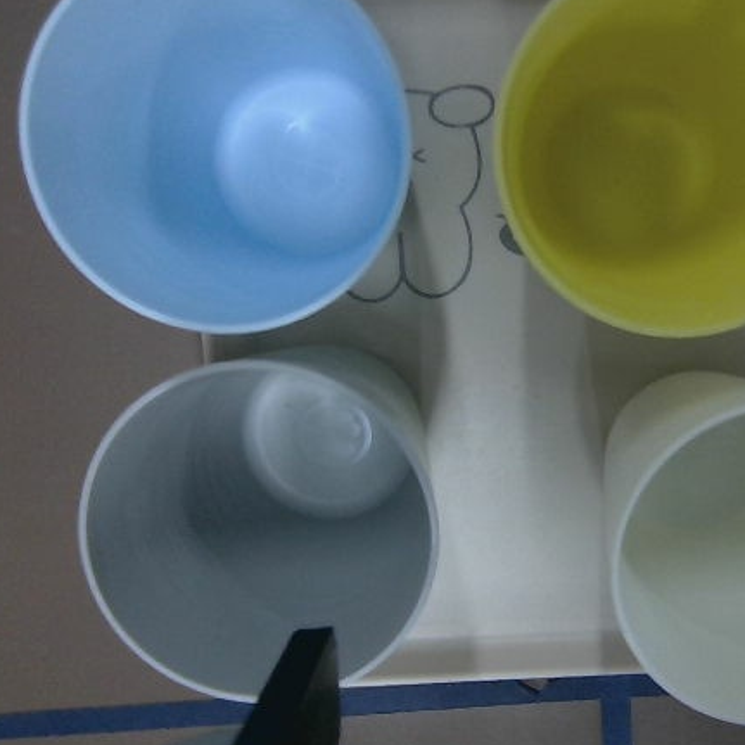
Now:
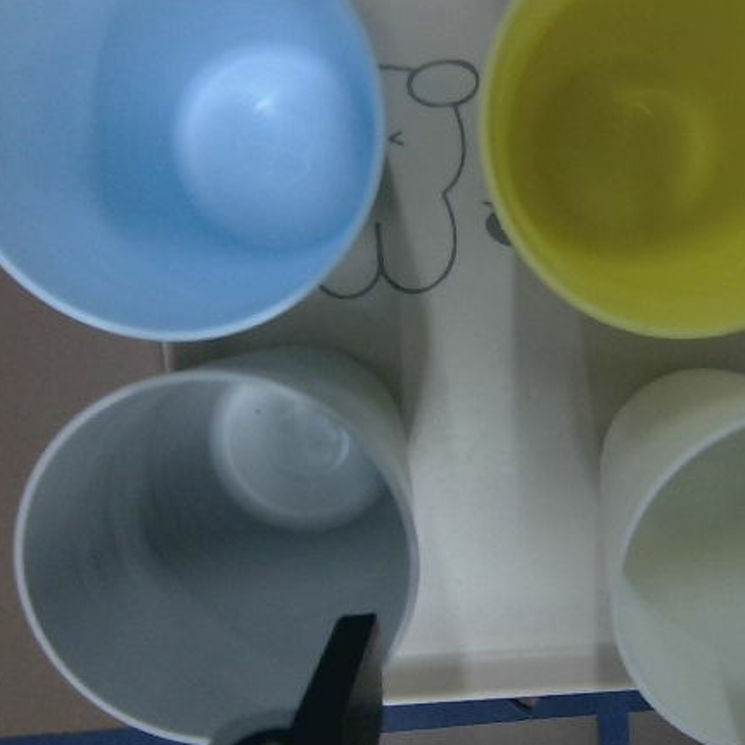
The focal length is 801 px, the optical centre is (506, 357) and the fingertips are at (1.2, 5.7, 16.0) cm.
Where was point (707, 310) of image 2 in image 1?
[698, 312]
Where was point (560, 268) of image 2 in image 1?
[567, 274]
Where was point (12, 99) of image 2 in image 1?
[84, 118]
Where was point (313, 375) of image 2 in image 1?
[339, 373]
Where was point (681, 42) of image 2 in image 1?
[678, 70]
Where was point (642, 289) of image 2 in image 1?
[641, 294]
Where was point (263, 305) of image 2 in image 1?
[295, 306]
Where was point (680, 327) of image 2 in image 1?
[676, 327]
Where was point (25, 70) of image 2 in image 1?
[95, 93]
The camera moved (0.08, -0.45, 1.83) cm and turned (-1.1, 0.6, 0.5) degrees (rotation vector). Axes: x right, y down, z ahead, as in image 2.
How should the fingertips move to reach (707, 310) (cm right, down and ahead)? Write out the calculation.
In image 1: (698, 312)
Lens distortion: small
With the camera's turn undone = (698, 312) rotated by (1.1, -0.6, -0.5) degrees = (689, 295)
Parallax in x = 689 - 707 = -18 px
Pixels from centre = 689 - 506 = 183 px
Depth = (focal length · move right - pixels from centre · move ahead) / parallax = (801 · 0.08 - 183 · 1.83) / (-18) = (64.08 - 334.89) / (-18) = -270.81 / (-18) = 15.0 cm
Right of the camera = (x - centre x) · depth / focal length = (707 - 506) · 15.0 / 801 = 3.8 cm
Down from the camera = (y - centre y) · depth / focal length = (310 - 357) · 15.0 / 801 = -0.9 cm
From the fingertips = (right, down, depth) - fingertips = (3.8, -0.9, 15.0) - (1.2, 5.7, 16.0) = (2.6, -6.6, -1.0) cm
Is that point where the fingertips would close? no
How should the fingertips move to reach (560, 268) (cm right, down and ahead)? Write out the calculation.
In image 1: (567, 274)
Lens distortion: small, but the shift is too small to rely on once the turn is undone
Depth by eye ≈ 16.0 cm
Right of the camera = (x - centre x) · depth / focal length = (560 - 506) · 16.0 / 801 = 1.1 cm
Down from the camera = (y - centre y) · depth / focal length = (268 - 357) · 16.0 / 801 = -1.8 cm
From the fingertips = (right, down, depth) - fingertips = (1.1, -1.8, 16.0) - (1.2, 5.7, 16.0) = (-0.1, -7.5, 0.0) cm
Is that point where the fingertips would close? no
